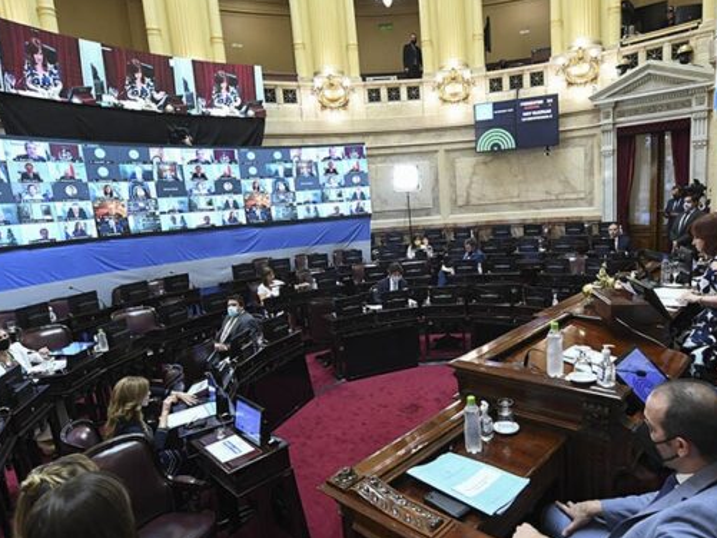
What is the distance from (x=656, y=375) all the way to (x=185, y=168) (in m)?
10.5

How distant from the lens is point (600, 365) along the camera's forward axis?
8.24ft

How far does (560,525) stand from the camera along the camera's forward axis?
200 cm

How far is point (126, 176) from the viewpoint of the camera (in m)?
10.2

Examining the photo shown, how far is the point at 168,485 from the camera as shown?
3030 millimetres

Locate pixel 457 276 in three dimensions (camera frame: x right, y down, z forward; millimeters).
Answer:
(1678, 133, 7796)

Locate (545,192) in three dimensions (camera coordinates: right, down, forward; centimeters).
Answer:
(549, -223, 1331)

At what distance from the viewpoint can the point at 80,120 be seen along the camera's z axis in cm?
1026

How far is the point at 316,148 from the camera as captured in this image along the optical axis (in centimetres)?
1269

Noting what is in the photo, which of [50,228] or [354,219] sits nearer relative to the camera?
[50,228]

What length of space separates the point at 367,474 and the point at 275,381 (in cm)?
334

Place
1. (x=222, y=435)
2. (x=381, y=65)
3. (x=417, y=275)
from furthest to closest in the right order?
(x=381, y=65), (x=417, y=275), (x=222, y=435)

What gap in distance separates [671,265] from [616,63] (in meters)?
9.17

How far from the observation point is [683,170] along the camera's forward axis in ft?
35.0

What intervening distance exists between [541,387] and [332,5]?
1475cm

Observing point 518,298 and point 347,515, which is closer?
point 347,515

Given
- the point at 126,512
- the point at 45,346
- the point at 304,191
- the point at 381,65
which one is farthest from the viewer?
the point at 381,65

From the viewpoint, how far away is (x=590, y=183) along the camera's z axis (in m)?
12.6

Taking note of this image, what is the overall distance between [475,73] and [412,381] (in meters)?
11.2

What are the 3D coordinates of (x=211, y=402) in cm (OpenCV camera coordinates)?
(-120, 112, 409)

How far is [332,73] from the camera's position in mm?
14336

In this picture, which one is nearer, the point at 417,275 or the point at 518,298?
the point at 518,298

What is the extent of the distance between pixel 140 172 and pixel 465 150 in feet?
28.8
